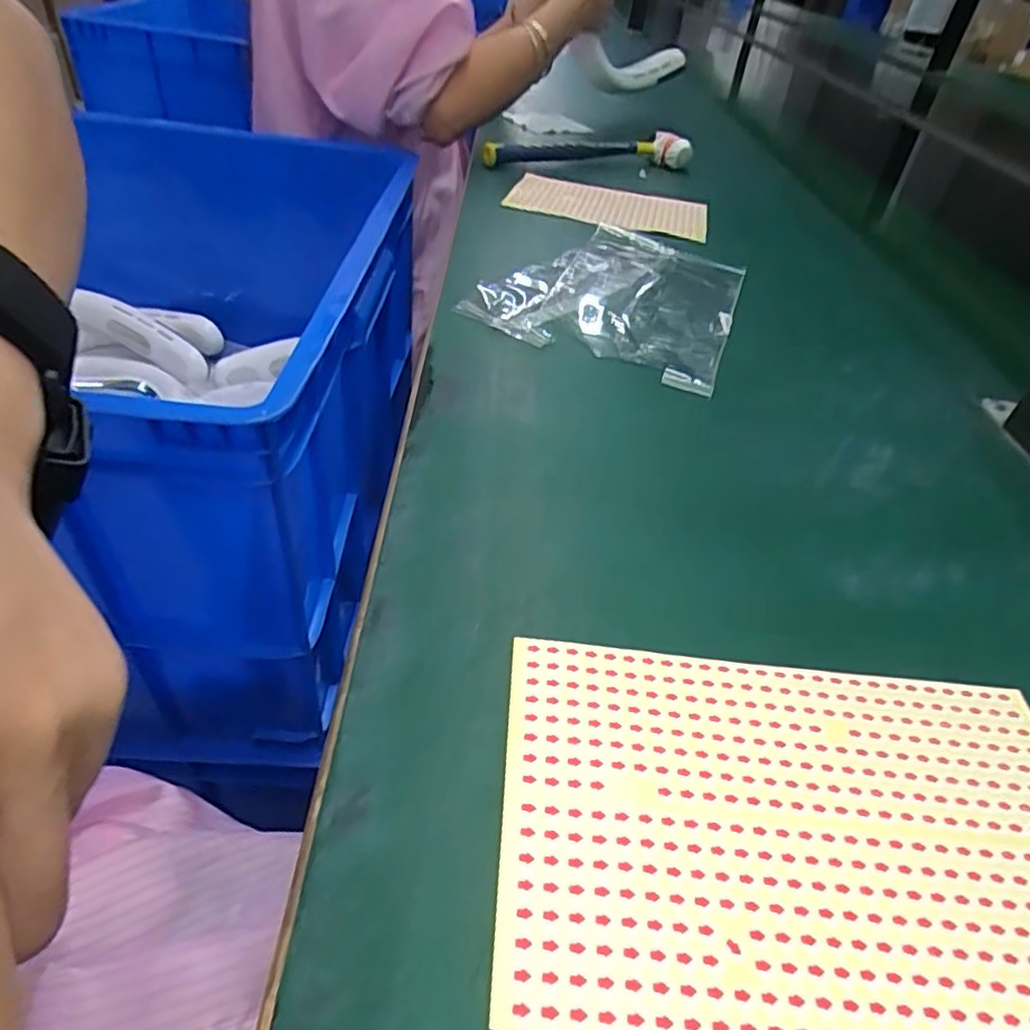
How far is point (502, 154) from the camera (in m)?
0.730
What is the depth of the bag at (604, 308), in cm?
48.1
